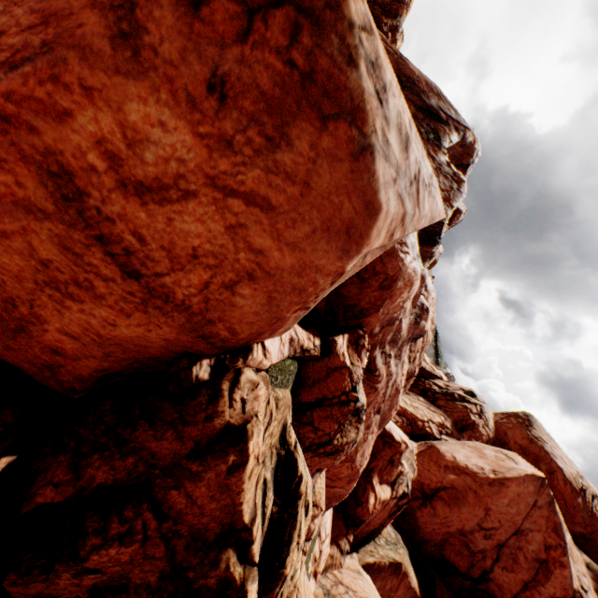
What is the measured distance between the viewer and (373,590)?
14188 millimetres

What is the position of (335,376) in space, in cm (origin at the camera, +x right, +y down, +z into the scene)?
(60, 125, 486)

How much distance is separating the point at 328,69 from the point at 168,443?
9.70ft

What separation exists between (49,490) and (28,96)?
8.61 ft

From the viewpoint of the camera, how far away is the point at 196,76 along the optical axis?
1.71m

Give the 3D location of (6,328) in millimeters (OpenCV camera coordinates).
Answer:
(-2334, 235, 2383)

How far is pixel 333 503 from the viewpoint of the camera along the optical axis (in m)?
8.36

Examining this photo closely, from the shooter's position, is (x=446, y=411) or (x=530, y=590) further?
(x=446, y=411)

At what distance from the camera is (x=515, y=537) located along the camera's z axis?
24531 millimetres

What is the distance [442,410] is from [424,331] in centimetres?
3575

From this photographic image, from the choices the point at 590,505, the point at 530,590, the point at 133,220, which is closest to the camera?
the point at 133,220

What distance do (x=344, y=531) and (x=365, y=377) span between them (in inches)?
529

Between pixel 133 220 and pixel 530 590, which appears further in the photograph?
pixel 530 590

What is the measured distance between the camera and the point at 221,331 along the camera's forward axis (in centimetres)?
250

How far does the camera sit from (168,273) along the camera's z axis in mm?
2188

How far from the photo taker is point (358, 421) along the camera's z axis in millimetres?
5285

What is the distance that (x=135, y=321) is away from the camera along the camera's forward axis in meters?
2.31

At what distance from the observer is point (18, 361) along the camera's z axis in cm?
252

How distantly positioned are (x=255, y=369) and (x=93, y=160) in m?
2.33

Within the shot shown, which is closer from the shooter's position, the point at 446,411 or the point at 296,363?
the point at 296,363

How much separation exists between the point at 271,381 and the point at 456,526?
28.5m

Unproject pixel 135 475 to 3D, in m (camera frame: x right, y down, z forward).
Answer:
(-1.32, 1.42, 2.41)

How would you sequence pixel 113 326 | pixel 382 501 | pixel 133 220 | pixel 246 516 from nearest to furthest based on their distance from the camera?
pixel 133 220
pixel 113 326
pixel 246 516
pixel 382 501
